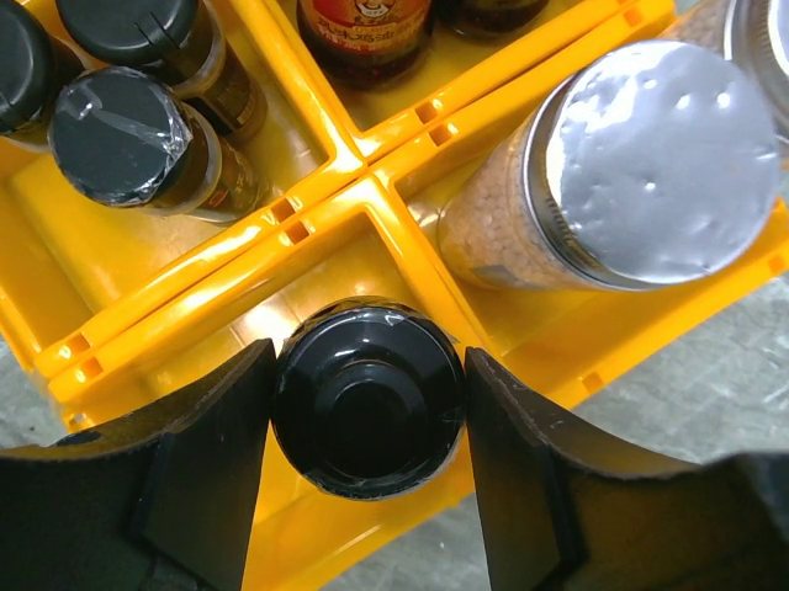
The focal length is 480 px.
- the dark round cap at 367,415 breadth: 2.0 in.
